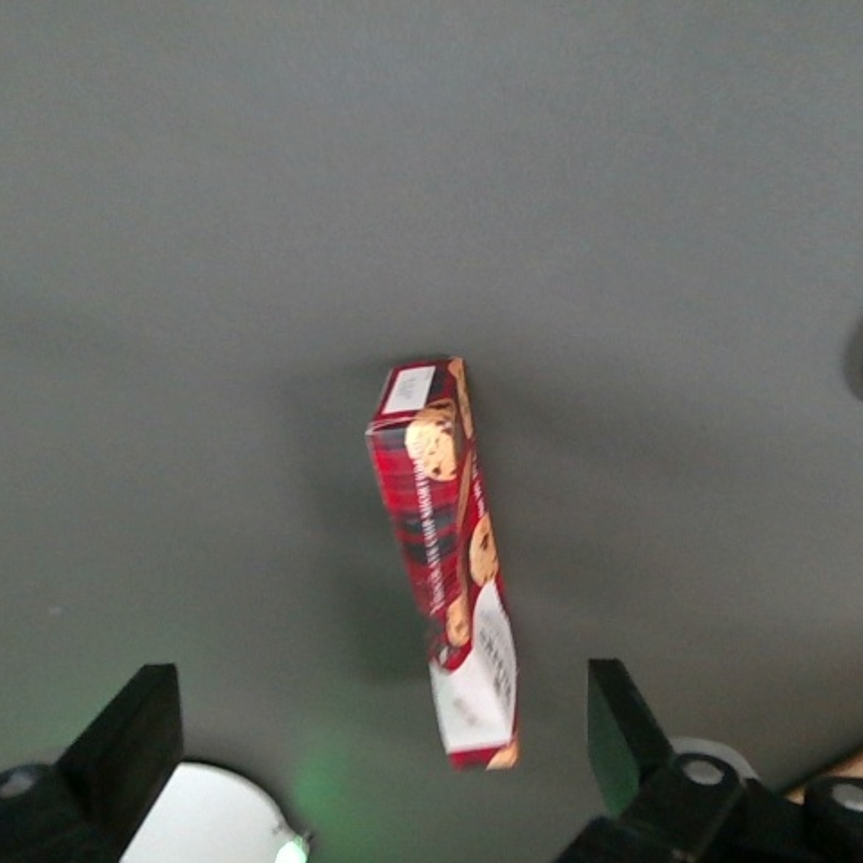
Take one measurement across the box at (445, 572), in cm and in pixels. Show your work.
Physical span ≈ 23.8 cm
Opposite edges: (408, 365), (480, 766)
Span in the image = √((480 - 408)² + (766 - 365)²) = 407 px
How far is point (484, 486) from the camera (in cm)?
43.3
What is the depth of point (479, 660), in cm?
38.5
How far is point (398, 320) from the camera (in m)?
0.39
